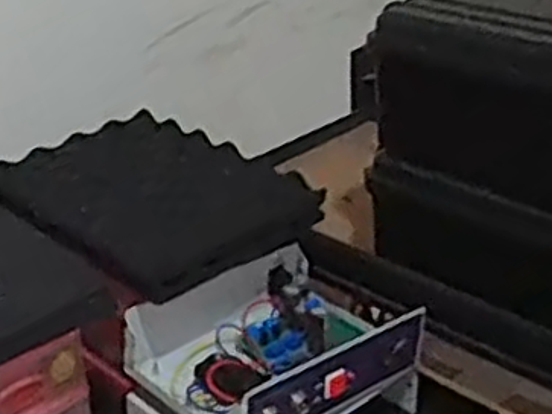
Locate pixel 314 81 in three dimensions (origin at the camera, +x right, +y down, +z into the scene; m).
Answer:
(0.056, -0.188, 1.454)

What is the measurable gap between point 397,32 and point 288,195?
167mm

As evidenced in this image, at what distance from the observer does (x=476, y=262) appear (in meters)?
0.863

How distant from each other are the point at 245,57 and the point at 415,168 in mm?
671

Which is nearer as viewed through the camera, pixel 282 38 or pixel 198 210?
pixel 198 210

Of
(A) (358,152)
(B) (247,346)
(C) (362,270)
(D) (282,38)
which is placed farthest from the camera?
(D) (282,38)

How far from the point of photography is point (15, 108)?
1.110m

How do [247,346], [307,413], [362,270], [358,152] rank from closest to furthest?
[307,413]
[247,346]
[362,270]
[358,152]

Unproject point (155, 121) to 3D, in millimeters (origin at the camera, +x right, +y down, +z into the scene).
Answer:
(-124, -88, 986)

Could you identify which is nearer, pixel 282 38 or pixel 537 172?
pixel 537 172

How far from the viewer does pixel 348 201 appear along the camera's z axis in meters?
1.039

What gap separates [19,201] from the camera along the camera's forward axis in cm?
84.7

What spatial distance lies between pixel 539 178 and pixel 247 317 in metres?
0.263

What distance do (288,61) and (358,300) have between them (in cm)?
64.8

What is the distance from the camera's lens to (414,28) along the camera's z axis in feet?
2.583

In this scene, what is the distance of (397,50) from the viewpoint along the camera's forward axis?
80.7 cm

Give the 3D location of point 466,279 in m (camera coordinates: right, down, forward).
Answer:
(0.164, 0.062, 0.880)

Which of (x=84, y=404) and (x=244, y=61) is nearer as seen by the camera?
(x=84, y=404)

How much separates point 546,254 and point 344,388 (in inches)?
8.02

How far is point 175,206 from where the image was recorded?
84.0 centimetres

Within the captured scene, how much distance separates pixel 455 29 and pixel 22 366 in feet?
1.512

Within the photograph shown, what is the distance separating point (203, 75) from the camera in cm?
149.3

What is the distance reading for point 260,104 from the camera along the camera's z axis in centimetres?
148.9
